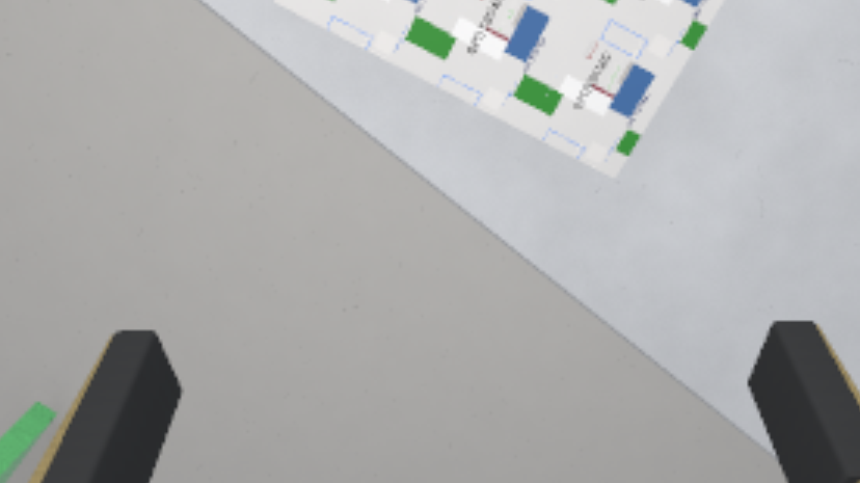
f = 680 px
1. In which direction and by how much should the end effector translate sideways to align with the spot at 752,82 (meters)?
0.136m right.
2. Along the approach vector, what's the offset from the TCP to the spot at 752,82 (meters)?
0.207m.
